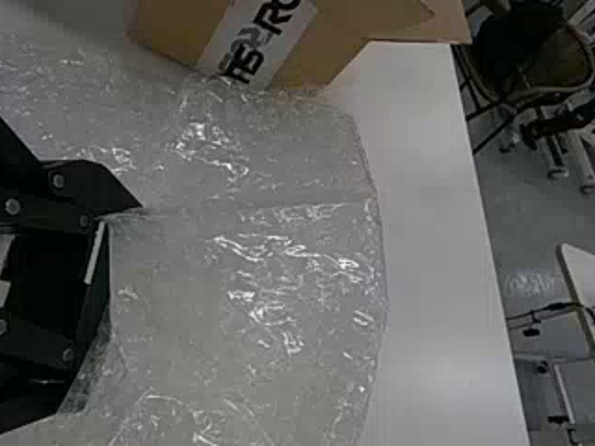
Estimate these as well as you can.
Estimate the distance that separates the surface at [285, 151] and the surface at [114, 38].
(A) 11.7 in
(B) 6.3 in
(C) 3.4 in
(D) 21.7 in
B
How far away does the surface at [408, 114] sit from the point where this was shot?
(A) 50.2 in
(B) 31.4 in
(C) 12.2 in
(D) 19.6 in
D
Estimate depth: the surface at [285, 151].
(A) 13.9 in
(B) 3.3 in
(C) 6.7 in
(D) 1.6 in
A
The surface at [536, 80] and the surface at [114, 38]: which of them is farther from the lens?
(A) the surface at [536, 80]
(B) the surface at [114, 38]
A
